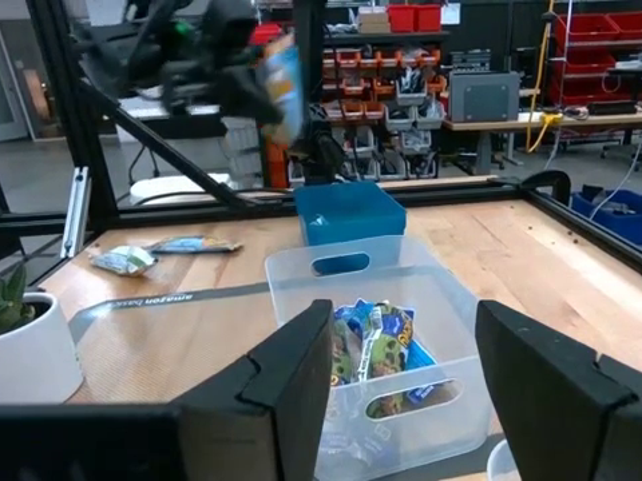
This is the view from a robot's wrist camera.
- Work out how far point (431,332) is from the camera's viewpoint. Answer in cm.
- 39.7cm
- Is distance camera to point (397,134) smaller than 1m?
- Nope
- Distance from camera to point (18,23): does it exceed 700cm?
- Nope
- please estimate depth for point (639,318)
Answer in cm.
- 38.0cm
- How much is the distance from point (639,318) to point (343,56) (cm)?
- 215.9cm
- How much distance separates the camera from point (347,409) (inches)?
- 9.4in
